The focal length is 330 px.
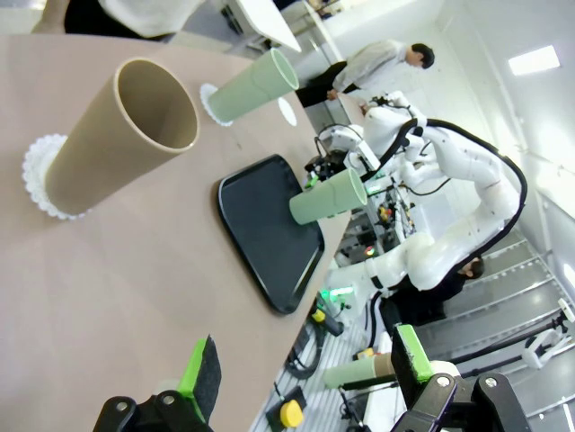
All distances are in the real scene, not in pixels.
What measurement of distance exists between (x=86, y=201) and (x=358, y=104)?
9.340ft

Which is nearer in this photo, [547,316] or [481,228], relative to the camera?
[481,228]

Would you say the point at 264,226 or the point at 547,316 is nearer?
the point at 264,226

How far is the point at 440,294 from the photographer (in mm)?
2821

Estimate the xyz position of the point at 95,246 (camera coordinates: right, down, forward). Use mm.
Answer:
(-200, 25, 302)

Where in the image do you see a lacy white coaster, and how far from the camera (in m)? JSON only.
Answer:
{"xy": [36, 172], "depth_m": 0.259}

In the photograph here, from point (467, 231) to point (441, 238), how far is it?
0.09 meters

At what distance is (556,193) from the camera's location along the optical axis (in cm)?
259.2

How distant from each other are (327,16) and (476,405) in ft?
14.28

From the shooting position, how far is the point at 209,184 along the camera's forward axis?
515 millimetres

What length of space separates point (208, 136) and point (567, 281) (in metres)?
4.27

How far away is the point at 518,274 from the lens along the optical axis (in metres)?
3.52

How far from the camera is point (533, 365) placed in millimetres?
1077

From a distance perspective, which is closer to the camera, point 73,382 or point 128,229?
point 73,382

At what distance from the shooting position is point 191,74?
57.4 cm

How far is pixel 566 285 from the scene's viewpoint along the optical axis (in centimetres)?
285.1

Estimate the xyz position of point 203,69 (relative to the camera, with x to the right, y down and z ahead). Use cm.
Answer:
(-17.4, -31.8, 62.2)

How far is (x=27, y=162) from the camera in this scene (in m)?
0.25

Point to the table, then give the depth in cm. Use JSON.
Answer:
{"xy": [118, 288], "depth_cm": 31.0}
